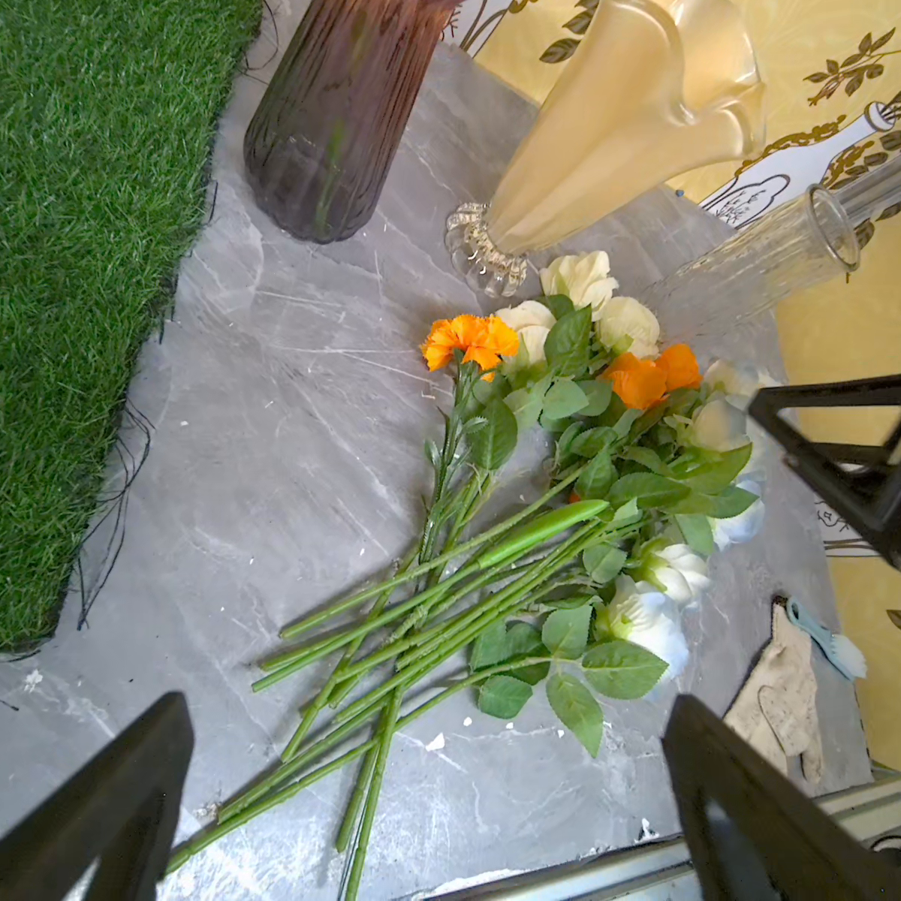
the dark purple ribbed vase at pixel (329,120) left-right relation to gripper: left
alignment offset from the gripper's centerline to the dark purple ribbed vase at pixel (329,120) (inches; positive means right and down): [-2.2, -4.4]
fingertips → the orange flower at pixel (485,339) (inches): 12.6
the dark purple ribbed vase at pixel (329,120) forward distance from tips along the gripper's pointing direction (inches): 11.6
